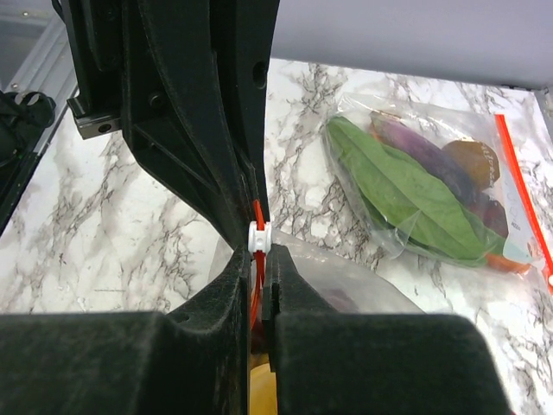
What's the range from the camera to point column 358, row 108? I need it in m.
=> 0.458
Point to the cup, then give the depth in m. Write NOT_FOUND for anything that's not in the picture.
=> NOT_FOUND
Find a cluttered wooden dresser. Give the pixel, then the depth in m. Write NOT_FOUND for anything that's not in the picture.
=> NOT_FOUND
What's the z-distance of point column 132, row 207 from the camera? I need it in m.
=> 0.406
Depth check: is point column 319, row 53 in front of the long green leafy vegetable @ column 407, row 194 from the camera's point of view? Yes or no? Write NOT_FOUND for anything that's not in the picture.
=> No.
